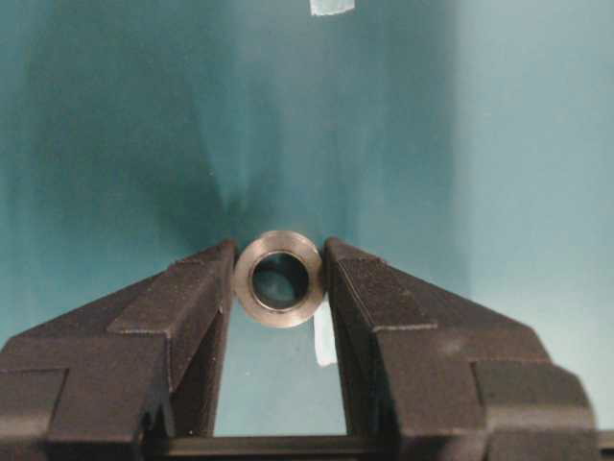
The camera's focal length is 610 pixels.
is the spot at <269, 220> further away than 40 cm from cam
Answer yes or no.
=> No.
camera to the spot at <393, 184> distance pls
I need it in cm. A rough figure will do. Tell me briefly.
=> About 16 cm.
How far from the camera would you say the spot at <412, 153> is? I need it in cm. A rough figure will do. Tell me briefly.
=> Close to 16 cm.
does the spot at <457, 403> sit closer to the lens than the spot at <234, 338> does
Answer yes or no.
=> Yes.
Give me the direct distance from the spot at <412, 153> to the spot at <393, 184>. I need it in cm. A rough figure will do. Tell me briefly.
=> Looks like 1 cm.
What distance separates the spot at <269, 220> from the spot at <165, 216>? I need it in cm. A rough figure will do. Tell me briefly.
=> Approximately 3 cm.
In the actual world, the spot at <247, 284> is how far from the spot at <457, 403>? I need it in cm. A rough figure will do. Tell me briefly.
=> Around 10 cm, point to point.
